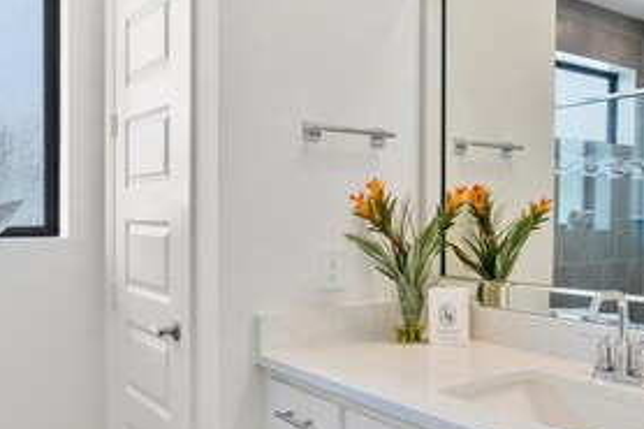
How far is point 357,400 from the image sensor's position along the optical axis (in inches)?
58.2

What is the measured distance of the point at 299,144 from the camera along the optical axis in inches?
76.2

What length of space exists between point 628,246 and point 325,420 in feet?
2.69

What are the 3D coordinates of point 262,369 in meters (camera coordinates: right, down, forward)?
(-0.14, 0.40, 1.87)

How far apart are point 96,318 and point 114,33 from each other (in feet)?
3.39

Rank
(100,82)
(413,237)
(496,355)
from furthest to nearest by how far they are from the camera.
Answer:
(100,82), (413,237), (496,355)

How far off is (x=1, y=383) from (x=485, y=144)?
6.06 ft

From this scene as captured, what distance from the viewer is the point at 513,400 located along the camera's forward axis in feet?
5.16

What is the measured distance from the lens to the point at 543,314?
180 centimetres

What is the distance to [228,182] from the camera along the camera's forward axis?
72.0 inches

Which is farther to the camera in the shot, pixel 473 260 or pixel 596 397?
pixel 473 260

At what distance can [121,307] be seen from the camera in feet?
8.45

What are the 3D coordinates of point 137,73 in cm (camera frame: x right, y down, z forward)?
(-57, -45, 237)

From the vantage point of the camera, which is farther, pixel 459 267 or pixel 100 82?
pixel 100 82

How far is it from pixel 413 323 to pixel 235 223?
568 millimetres

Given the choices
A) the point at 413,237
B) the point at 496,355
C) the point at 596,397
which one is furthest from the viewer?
the point at 413,237

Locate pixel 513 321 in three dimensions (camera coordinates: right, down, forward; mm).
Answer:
(528, 294, 1878)

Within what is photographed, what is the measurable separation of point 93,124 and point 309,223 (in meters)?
1.17

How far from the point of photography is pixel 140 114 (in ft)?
7.72

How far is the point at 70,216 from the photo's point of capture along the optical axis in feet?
8.90

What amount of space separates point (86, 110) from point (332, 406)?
164cm

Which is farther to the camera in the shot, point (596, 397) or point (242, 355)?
point (242, 355)

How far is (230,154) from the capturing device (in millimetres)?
1831
